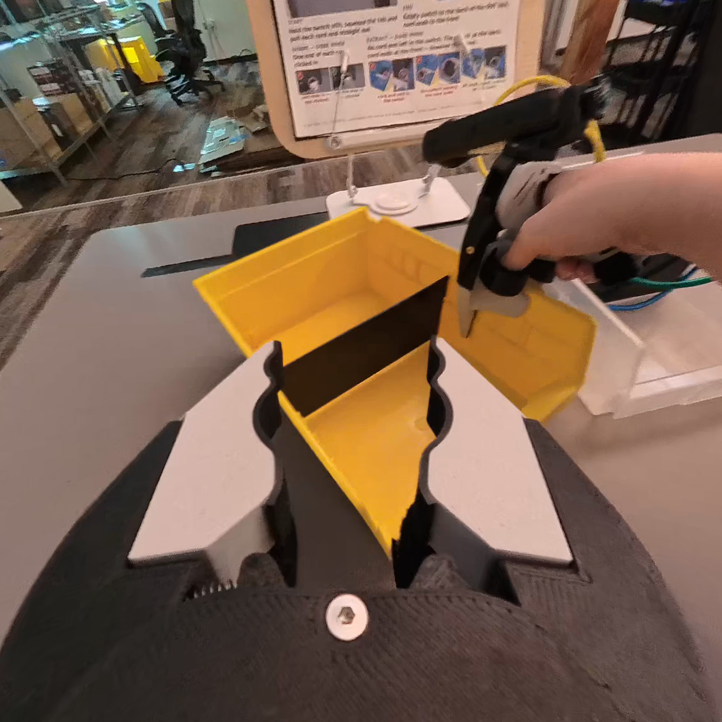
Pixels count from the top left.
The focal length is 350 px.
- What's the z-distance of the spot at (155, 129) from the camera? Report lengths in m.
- approx. 3.784 m
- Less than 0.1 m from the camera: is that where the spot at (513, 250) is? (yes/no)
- no
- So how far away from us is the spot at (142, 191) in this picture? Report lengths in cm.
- approx. 268.3 cm
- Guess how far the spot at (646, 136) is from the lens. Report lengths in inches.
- approx. 83.4 in
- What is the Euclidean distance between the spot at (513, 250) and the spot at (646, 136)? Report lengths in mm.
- approx. 2721 mm
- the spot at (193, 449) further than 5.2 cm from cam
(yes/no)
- yes
